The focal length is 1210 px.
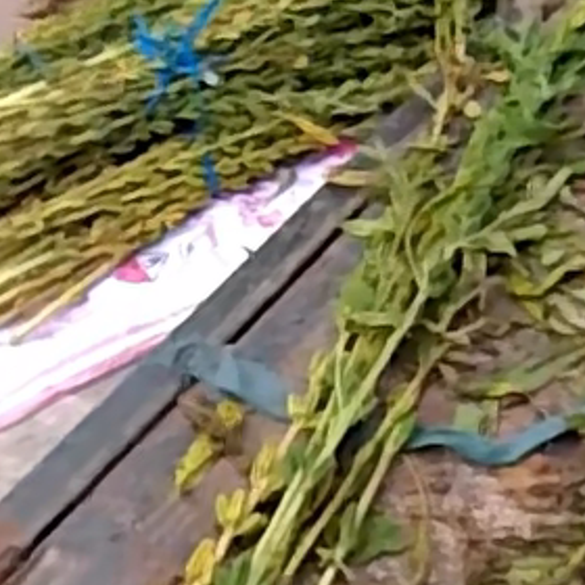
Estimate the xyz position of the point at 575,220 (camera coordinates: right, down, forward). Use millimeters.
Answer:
(242, -61, 1029)

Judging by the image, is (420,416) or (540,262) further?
(540,262)

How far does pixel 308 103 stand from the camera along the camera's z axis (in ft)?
5.698

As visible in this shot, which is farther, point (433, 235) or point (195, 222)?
point (195, 222)

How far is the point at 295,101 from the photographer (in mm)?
1732

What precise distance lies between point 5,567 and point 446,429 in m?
0.327

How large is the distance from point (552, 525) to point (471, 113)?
414 millimetres

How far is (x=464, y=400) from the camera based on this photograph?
0.914 meters

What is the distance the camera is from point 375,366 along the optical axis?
2.939 feet

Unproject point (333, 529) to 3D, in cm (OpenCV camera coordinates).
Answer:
(2.8, 16.4, 84.4)

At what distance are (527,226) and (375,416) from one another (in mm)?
236

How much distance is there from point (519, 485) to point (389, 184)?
29.2cm

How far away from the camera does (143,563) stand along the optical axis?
0.842m

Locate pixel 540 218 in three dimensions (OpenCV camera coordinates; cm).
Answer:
(21.0, -6.3, 102.2)

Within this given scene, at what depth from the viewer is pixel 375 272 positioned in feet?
3.181

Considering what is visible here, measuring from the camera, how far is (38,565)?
0.838 meters

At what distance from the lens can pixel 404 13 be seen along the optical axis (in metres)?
1.810

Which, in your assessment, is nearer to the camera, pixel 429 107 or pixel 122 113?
pixel 429 107

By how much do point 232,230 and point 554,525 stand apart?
38.08 inches

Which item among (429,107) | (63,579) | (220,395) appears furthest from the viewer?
(429,107)

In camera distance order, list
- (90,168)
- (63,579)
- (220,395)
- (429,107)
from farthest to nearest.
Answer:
(90,168) → (429,107) → (220,395) → (63,579)

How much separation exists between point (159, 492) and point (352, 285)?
0.755 ft

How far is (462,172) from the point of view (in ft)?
3.309
